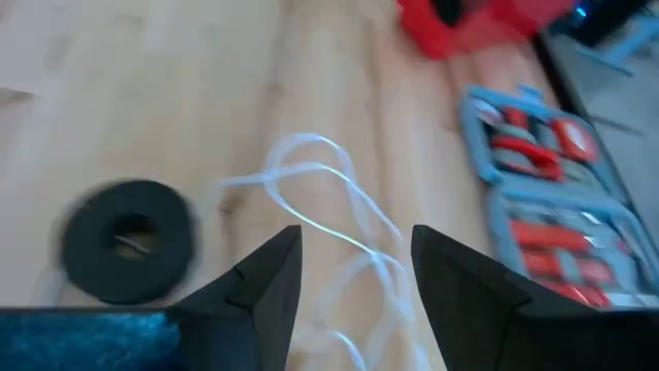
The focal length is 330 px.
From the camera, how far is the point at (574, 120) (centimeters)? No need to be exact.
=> 42 centimeters
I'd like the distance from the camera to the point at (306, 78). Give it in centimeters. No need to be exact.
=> 32 centimeters
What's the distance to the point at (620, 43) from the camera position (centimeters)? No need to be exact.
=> 266 centimeters
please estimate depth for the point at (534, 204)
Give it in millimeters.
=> 329 millimeters
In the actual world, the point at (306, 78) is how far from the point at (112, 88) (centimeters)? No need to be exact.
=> 16 centimeters
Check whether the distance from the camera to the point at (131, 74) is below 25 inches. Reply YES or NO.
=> YES
